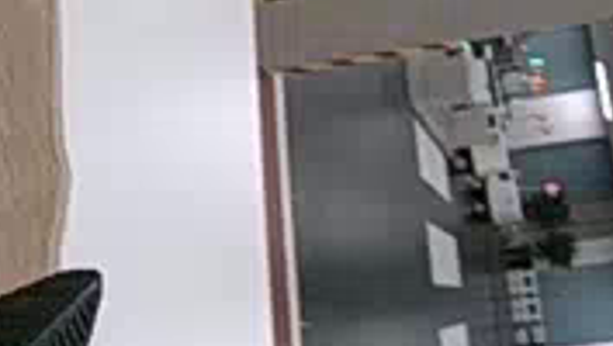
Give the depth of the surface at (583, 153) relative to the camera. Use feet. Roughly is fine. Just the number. 39
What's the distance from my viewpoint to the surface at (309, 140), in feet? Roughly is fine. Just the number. 12
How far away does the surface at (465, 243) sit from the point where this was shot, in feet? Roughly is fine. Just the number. 30
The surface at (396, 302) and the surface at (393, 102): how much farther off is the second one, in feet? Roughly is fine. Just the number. 3
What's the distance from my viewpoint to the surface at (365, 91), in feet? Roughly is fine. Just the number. 17
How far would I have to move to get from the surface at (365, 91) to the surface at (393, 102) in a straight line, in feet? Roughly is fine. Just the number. 3
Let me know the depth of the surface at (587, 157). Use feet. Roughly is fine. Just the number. 39
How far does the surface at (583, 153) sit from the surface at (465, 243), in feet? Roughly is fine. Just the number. 13
